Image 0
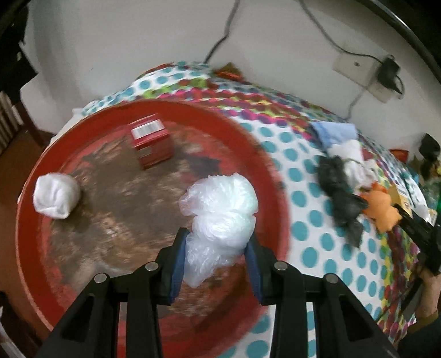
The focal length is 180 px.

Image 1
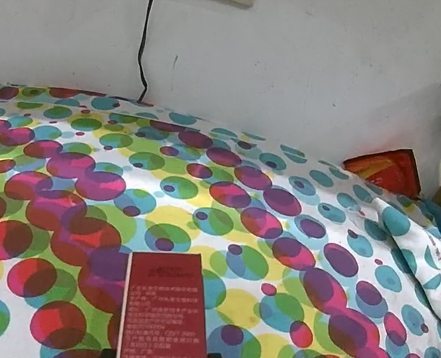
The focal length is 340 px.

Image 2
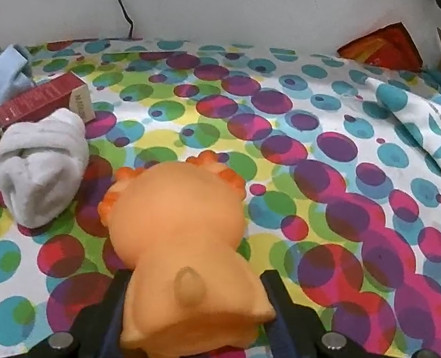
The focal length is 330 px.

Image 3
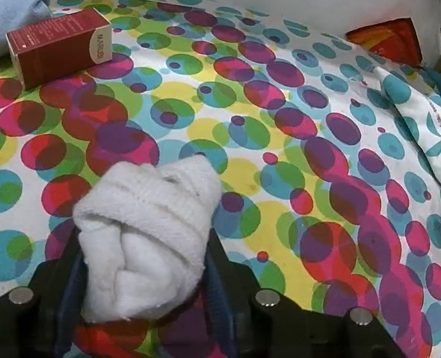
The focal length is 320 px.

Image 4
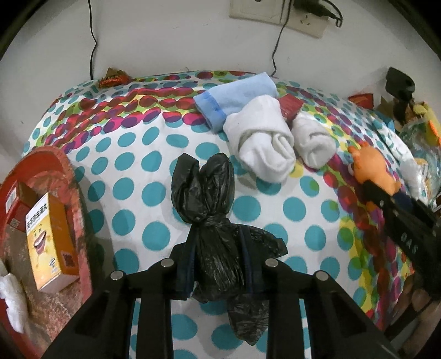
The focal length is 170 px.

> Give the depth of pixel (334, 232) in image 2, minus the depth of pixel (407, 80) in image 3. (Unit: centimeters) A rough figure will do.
-12
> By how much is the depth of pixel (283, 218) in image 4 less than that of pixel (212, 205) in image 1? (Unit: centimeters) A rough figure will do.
7
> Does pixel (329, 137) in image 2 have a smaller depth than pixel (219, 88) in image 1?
Yes
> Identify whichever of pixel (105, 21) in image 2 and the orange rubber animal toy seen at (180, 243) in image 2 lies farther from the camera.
pixel (105, 21) in image 2
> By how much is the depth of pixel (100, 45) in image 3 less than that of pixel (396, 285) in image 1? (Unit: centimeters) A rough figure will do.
3
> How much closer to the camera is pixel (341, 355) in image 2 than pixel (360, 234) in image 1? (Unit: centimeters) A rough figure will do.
18
